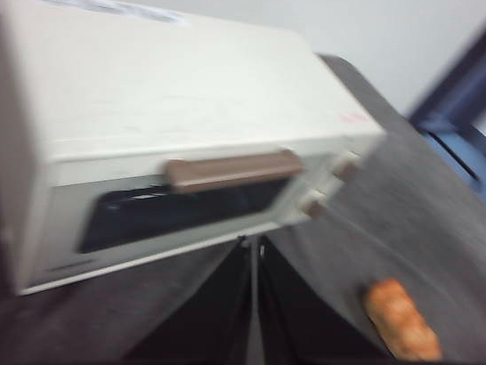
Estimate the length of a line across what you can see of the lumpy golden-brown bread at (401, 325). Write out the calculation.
Physical span: about 5.6 cm
Endpoints: (383, 338), (419, 313)
Apparent span = sqrt((419 - 383)^2 + (338 - 313)^2) = 44 px
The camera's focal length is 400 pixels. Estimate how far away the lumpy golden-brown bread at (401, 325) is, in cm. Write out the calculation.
Depth = focal length * physical span / apparent span = 400 * 5.6 / 44 = 50.9 cm
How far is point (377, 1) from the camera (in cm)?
106.8
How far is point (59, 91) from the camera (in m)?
0.29
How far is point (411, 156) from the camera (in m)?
0.93
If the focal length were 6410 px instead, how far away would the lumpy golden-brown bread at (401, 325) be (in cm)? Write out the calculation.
Depth = focal length * physical span / apparent span = 6410 * 5.6 / 44 = 815.8 cm
